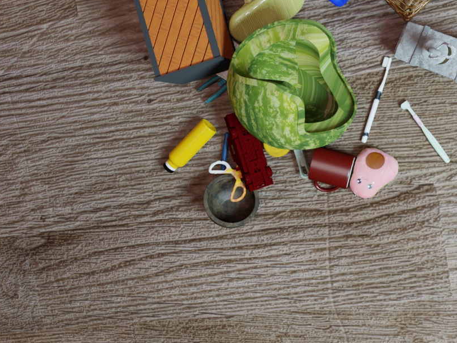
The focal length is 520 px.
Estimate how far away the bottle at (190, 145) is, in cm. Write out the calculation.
Edges: (211, 123), (166, 170)
Real size across the view ≈ 14.7 cm
Size in pixels = √((211 − 166)² + (170 − 123)²) = 65 px
Depth = focal length × real size / size in pixels = 520 × 14.7 / 65 = 117.6 cm
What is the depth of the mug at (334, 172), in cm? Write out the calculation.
Edges: (335, 150), (324, 191)
Real size across the view ≈ 9.1 cm
Size in pixels = √((335 − 324)² + (191 − 150)²) = 42 px
Depth = focal length × real size / size in pixels = 520 × 9.1 / 42 = 112.7 cm
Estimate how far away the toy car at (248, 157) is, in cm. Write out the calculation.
Edges: (233, 113), (260, 188)
Real size across the view ≈ 17.3 cm
Size in pixels = √((260 − 233)² + (188 − 113)²) = 80 px
Depth = focal length × real size / size in pixels = 520 × 17.3 / 80 = 112.5 cm
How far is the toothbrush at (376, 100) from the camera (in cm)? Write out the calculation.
Edges: (388, 56), (365, 142)
Real size across the view ≈ 18.8 cm
Size in pixels = √((388 − 365)² + (142 − 56)²) = 89 px
Depth = focal length × real size / size in pixels = 520 × 18.8 / 89 = 109.8 cm
